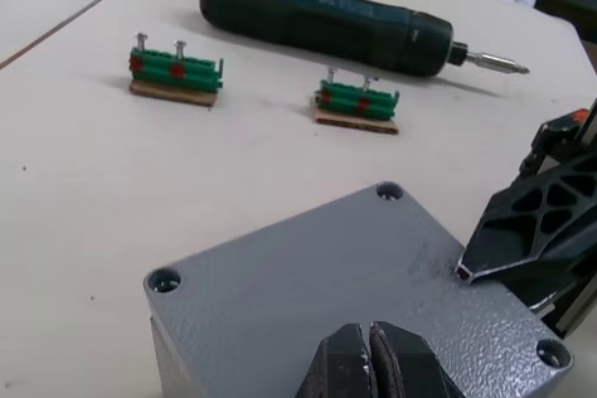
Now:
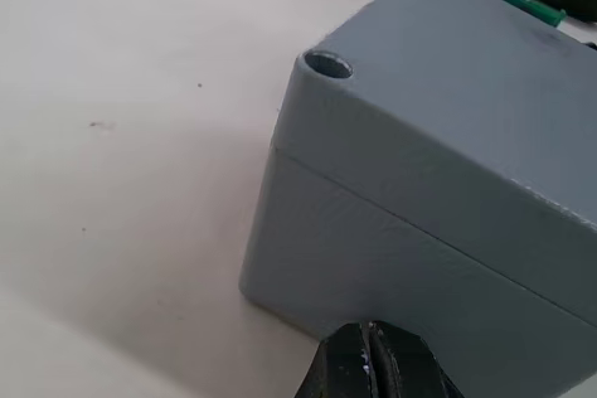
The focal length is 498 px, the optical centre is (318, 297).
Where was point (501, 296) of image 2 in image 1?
out of view
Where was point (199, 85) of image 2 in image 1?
[98, 298]
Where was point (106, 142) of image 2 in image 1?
out of view
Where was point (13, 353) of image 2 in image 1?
out of view
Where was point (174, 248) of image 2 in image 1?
out of view
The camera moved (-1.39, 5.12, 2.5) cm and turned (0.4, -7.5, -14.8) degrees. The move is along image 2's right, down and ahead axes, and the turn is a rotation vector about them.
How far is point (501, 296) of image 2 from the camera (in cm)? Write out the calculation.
Same point in image 1: out of view, so can't triangulate
Estimated depth ≈ 8.1 cm
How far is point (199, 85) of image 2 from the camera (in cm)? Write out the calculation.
Same point in image 1: (98, 298)
Lens distortion: small
Corrected for the turn = (98, 298) rotated by (-0.4, 7.5, 14.8) degrees = (178, 256)
Disparity in y = 256 - 85 = 171 px
Pixels from centre = 256 - 297 = -41 px
Depth = (focal length * move down - pixels from centre * move ahead) / disparity = (498 * 5.12 - (-41) * 2.5) / 171 = (2549.76 - (-102.5)) / 171 = 2652.26 / 171 = 15.5 cm
